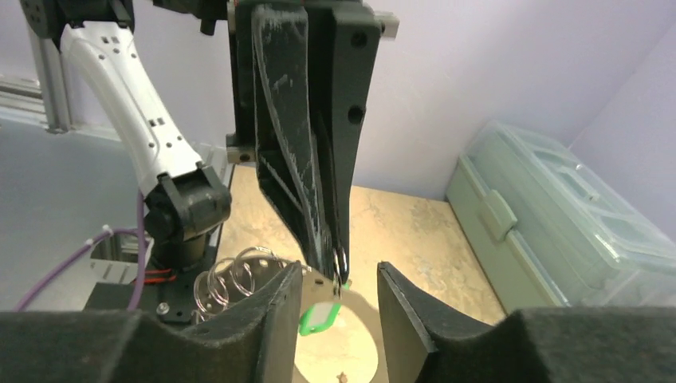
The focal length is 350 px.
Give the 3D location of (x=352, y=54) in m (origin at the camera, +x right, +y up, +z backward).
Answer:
(0.004, 0.061, -0.150)

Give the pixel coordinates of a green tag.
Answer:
(319, 317)

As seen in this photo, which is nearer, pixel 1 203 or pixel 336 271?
pixel 336 271

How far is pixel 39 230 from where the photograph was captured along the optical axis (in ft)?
1.460

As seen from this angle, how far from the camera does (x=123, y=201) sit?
52.6 cm

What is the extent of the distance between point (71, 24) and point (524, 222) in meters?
0.680

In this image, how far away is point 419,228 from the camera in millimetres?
718

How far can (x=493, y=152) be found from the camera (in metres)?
0.711

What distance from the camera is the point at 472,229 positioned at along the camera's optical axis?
0.720 metres

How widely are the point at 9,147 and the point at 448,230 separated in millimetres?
791

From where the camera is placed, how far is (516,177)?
635mm

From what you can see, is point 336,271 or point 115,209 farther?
point 115,209

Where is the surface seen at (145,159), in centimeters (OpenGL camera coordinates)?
(-21.9, 4.0, -37.8)

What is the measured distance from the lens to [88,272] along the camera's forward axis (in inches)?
16.62

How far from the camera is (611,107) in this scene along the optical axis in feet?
2.433

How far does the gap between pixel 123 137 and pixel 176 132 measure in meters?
0.055

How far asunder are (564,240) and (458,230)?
0.251 m

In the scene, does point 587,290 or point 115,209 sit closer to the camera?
point 587,290
